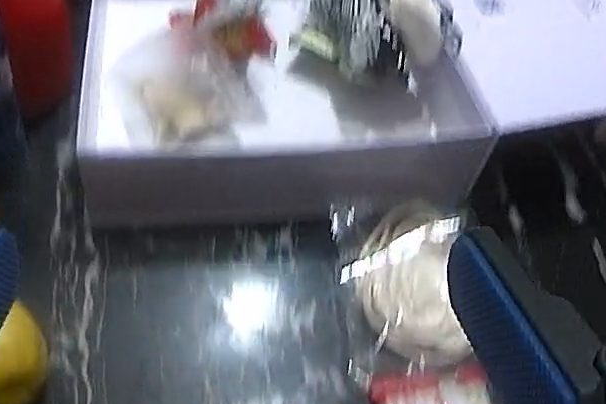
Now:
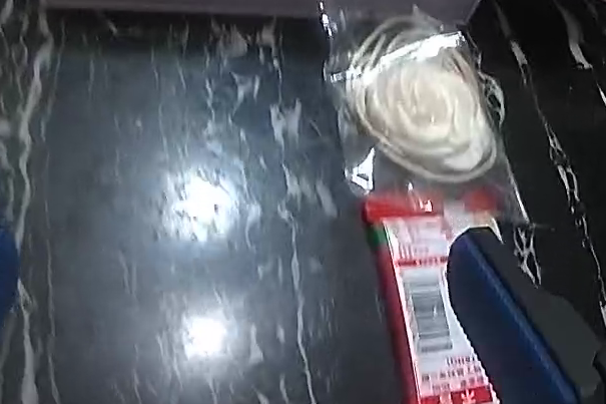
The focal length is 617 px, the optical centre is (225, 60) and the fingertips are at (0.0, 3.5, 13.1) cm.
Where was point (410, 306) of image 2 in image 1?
out of view
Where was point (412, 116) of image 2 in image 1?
[410, 308]
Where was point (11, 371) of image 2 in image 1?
out of view
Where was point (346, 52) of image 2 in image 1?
[354, 245]
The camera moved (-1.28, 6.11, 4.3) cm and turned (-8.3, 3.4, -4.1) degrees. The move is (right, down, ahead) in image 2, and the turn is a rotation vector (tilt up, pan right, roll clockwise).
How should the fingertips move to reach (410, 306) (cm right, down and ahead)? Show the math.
Same point in image 1: out of view, so can't triangulate
Depth by eye ≈ 20.0 cm
Right of the camera ≈ 6.6 cm
Down from the camera ≈ 8.7 cm
From the fingertips = (right, down, depth) - fingertips = (6.6, 8.7, 20.0) - (0.0, 3.5, 13.1) = (6.6, 5.2, 6.9) cm
Is that point where the fingertips would close? no
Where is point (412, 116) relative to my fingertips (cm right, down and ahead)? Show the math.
Same point in image 1: (410, 308)
Lens distortion: too large to triangulate
Depth by eye ≈ 24.8 cm
Right of the camera ≈ 7.8 cm
Down from the camera ≈ 2.3 cm
From the fingertips = (right, down, depth) - fingertips = (7.8, 2.3, 24.8) - (0.0, 3.5, 13.1) = (7.8, -1.2, 11.7) cm
Is that point where the fingertips would close? no
